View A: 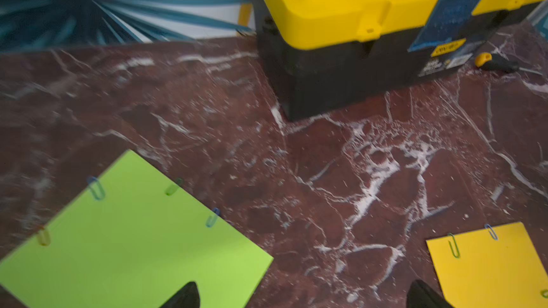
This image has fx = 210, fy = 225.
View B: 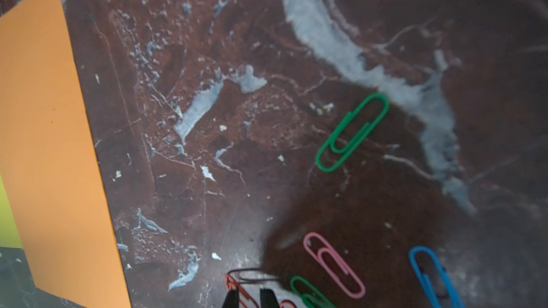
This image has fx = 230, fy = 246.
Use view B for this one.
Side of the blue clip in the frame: right.
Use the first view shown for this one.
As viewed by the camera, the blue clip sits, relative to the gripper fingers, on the left.
